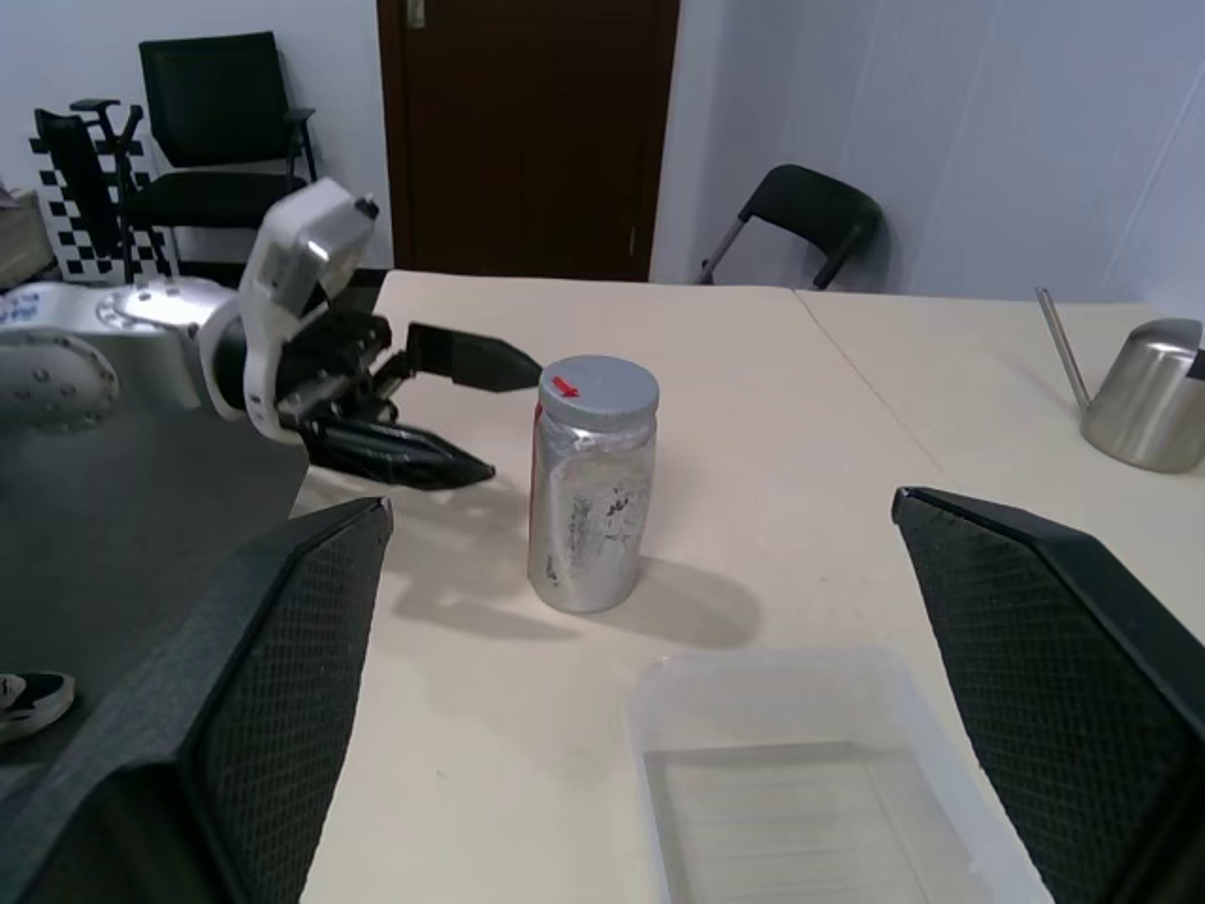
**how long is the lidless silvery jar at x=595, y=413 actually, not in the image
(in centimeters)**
I make the lidless silvery jar at x=595, y=413 about 12.0cm.

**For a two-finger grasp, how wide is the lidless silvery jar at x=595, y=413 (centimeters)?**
It measures about 5.1cm.

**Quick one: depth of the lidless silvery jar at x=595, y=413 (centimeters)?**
Approximately 29.7cm.

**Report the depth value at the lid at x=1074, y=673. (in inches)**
Approximately 2.7in.

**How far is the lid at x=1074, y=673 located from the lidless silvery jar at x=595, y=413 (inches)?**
Best guess: 9.3in.

